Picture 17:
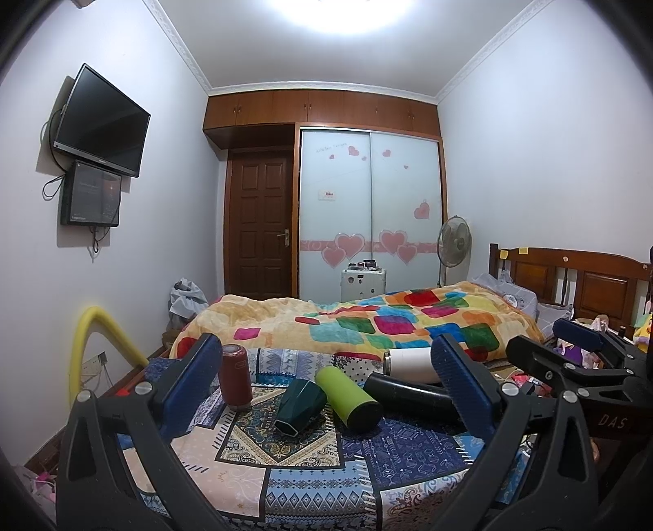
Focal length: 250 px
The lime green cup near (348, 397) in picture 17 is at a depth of 36.7 cm.
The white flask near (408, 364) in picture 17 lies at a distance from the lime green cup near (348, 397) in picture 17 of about 16.3 cm.
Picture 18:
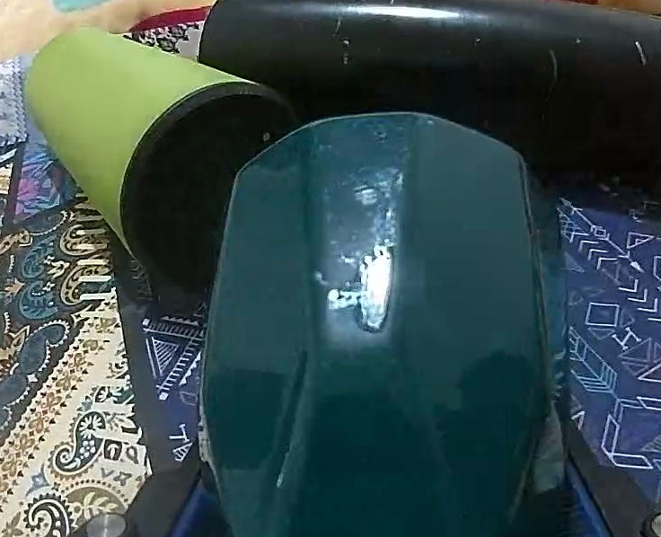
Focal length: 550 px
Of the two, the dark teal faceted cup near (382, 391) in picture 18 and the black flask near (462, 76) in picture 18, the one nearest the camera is the dark teal faceted cup.
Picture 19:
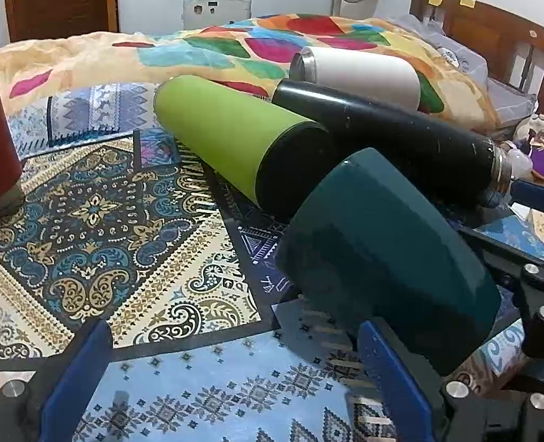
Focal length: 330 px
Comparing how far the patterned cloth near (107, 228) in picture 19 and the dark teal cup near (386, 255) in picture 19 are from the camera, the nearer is the dark teal cup.
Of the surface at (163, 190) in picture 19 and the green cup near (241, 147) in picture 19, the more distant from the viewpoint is the surface at (163, 190) in picture 19.
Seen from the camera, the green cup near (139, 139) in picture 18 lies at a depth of 13.5 cm.
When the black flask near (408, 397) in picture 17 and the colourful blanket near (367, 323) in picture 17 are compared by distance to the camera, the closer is the black flask.
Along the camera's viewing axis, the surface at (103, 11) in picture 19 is 189.2 cm out.
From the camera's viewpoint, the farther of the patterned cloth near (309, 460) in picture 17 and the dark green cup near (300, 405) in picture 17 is the dark green cup.
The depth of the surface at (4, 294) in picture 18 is 19.3 cm.
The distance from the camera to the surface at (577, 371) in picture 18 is 13.6 cm.
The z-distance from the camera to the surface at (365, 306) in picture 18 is 7.4 cm.
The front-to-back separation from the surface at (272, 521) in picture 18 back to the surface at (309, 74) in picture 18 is 12.4 cm.
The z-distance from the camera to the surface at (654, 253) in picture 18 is 16.4 cm.
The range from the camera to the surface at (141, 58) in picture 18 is 18.2 cm.
